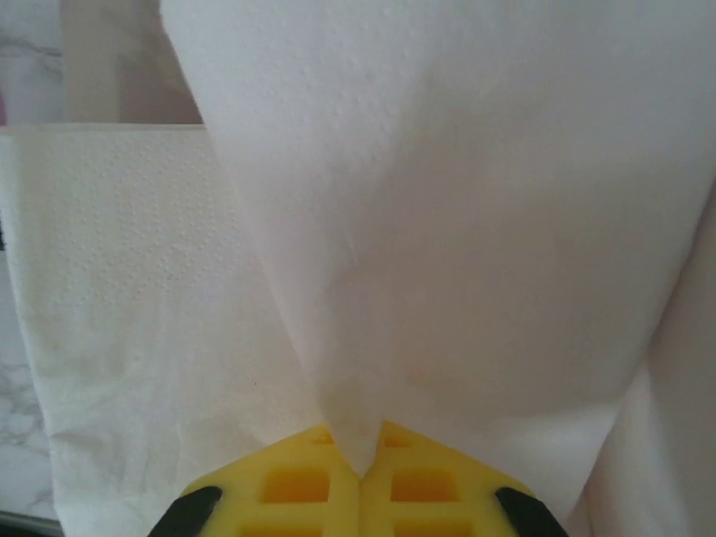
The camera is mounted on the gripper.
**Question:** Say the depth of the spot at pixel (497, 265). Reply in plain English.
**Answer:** Estimated at 0.08 meters.

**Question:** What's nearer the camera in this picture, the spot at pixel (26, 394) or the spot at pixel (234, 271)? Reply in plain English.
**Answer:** The spot at pixel (234, 271) is closer to the camera.

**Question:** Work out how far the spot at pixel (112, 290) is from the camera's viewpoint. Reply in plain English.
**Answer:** I'd estimate 0.08 meters.

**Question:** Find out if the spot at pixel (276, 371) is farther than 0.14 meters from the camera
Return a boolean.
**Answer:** False

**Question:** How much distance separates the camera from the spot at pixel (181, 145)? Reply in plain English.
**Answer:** The camera is 0.08 meters from the spot at pixel (181, 145).

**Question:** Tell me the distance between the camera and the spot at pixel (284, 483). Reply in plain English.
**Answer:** 0.07 meters or so.

